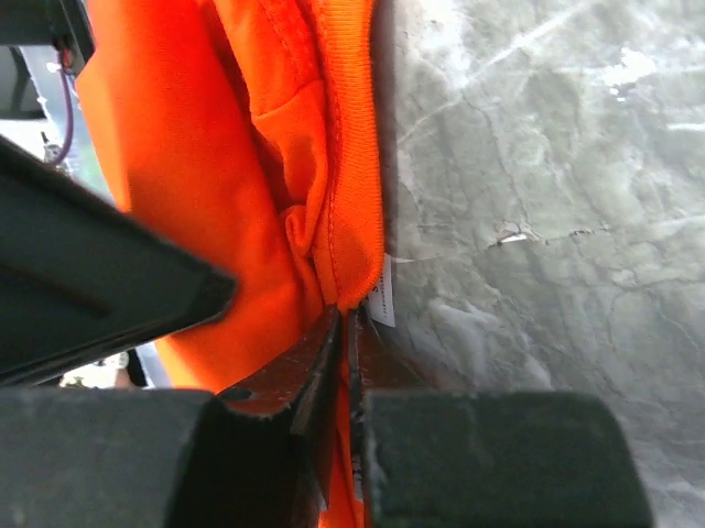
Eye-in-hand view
**distance from camera to the spot at pixel column 555, row 243 (cm)? No need to be exact. Number only.**
9

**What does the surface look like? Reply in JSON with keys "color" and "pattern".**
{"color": "grey", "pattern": "marbled"}

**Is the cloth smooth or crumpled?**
The cloth is crumpled, with visible folds and creases.

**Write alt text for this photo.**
A close-up from a gripper's camera shows its dark jaws at a bright orange piece of fabric on a marbled grey surface.

**Guess how far the spot at pixel column 286, row 259 is from the lens. [cm] No need to be exact. Number only.**
14

**How far apart, point to point, are the small white tag near column 382, row 299 and the grey marbled desk near column 539, row 165 (cm)? No need to be exact. Number only.**
7

**Now determine: the grey marbled desk near column 539, row 165 or the small white tag near column 382, row 299, which is farther from the camera?**
small white tag

